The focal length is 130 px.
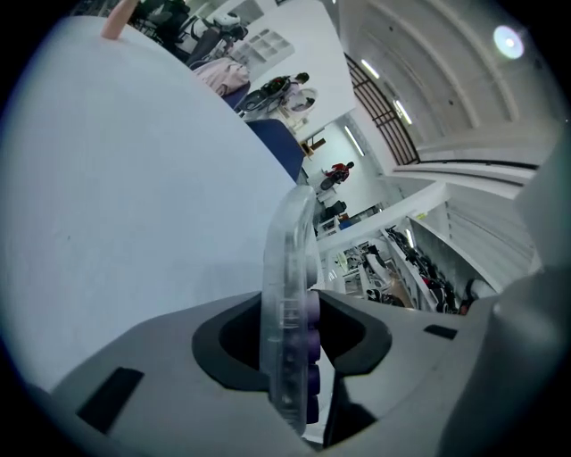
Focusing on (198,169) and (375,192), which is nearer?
(198,169)

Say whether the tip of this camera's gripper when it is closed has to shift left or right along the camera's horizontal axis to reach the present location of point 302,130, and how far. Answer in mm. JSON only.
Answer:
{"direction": "right", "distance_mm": 264}

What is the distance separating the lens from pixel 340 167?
11.433 ft

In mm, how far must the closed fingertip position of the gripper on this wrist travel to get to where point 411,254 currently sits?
1393

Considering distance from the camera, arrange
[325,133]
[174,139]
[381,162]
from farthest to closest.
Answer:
1. [325,133]
2. [381,162]
3. [174,139]

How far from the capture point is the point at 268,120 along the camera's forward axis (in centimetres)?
58.4

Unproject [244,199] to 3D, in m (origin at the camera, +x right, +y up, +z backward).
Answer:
(-0.083, 0.053, -0.253)

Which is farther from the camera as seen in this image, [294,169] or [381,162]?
[381,162]

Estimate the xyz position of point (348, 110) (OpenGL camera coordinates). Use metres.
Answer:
(1.113, 2.139, -1.894)

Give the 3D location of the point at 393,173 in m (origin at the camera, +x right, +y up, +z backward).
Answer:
(2.928, 1.474, -3.053)

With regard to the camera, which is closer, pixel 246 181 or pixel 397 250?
pixel 246 181

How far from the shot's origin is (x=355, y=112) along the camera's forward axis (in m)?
2.884

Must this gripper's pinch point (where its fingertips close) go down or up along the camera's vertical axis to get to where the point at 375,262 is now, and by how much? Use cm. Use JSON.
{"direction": "down", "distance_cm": 33.8}

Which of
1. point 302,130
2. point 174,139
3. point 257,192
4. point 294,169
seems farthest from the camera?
point 302,130

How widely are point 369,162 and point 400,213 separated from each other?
3.514m

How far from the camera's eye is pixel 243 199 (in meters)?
0.249

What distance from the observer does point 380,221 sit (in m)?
1.653

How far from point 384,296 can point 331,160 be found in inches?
184.26

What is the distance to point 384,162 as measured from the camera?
3.195 m

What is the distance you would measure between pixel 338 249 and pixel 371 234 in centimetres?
52.5

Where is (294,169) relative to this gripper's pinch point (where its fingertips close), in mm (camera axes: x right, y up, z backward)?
(32, 375, -611)

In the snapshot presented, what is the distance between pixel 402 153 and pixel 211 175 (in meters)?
4.916

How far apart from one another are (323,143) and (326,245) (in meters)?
2.986

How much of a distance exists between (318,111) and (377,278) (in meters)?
2.860

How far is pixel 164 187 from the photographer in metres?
0.130

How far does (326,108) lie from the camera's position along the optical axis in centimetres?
198.0

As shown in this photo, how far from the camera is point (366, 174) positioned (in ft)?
13.809
